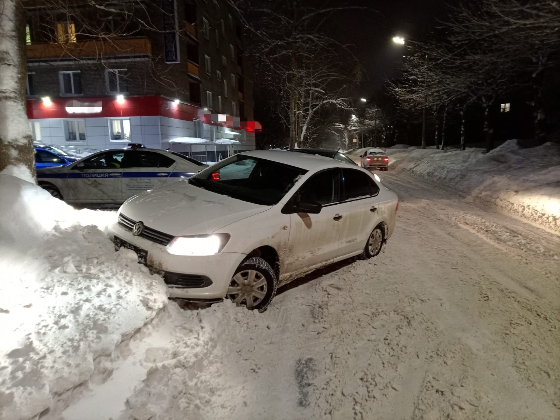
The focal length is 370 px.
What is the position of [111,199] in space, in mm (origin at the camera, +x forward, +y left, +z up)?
(8695, 3928, 248)

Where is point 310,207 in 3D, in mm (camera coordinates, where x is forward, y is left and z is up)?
(4465, -366, 27)

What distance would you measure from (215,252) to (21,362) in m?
1.75

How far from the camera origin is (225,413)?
2.78 meters

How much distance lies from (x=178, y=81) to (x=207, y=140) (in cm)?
538

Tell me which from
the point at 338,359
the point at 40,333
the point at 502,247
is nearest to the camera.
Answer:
the point at 40,333

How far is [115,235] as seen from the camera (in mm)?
4336

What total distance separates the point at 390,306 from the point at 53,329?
3.50 meters

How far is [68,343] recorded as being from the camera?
2742 mm

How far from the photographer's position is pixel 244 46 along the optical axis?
4425 centimetres

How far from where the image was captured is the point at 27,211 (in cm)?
415

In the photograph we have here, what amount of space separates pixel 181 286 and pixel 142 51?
2122cm

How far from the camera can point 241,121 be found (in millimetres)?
44406

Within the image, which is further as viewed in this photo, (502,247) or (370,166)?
(370,166)

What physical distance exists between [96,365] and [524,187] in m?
12.8

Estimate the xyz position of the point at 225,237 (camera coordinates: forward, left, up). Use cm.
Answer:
(381, 56, -28)

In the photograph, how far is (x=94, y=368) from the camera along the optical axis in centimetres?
275

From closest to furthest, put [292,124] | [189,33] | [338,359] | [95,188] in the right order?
1. [338,359]
2. [95,188]
3. [292,124]
4. [189,33]

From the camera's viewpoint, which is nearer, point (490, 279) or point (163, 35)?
point (490, 279)

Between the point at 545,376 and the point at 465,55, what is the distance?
17.4 meters

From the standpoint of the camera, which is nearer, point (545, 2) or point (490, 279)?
point (490, 279)

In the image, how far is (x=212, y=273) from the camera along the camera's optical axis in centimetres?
375

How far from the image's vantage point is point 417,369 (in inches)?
132
